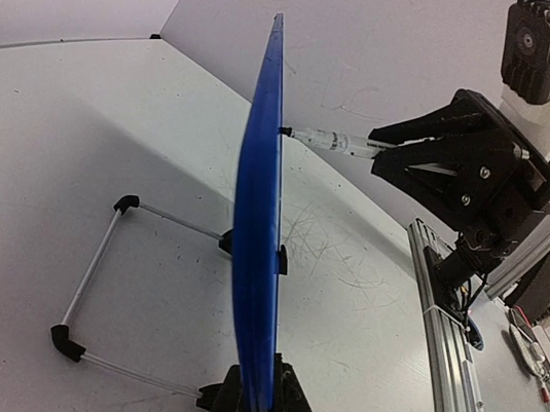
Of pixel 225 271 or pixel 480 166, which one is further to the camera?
pixel 225 271

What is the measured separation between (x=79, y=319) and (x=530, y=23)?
0.32 metres

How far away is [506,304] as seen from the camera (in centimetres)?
87.0

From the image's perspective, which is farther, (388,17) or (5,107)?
(388,17)

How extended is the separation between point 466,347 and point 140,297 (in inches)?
19.76

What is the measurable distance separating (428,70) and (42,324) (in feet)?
2.47

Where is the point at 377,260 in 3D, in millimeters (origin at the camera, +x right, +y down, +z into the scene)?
(164, 87, 540)

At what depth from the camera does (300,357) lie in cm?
29.3

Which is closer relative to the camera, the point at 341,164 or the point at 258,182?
the point at 258,182

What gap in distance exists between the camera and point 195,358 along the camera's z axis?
0.23 metres

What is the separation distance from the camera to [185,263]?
0.964 feet

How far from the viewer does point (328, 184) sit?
64.5 cm

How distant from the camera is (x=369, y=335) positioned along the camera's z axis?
37.9 centimetres

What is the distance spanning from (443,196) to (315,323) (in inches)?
7.90

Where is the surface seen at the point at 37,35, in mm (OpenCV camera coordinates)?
(-369, -265, 413)

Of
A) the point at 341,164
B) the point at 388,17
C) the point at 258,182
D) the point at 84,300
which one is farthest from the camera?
the point at 341,164

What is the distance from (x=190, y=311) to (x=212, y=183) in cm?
18.7

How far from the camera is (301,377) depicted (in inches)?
10.89

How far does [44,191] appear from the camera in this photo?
9.64 inches

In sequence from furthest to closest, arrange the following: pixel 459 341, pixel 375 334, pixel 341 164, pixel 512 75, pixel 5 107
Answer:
pixel 341 164, pixel 459 341, pixel 375 334, pixel 5 107, pixel 512 75

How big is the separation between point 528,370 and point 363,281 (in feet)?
1.83

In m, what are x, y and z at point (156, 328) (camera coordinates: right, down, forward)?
(-0.084, 0.088, 0.230)

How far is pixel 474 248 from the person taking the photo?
195 mm
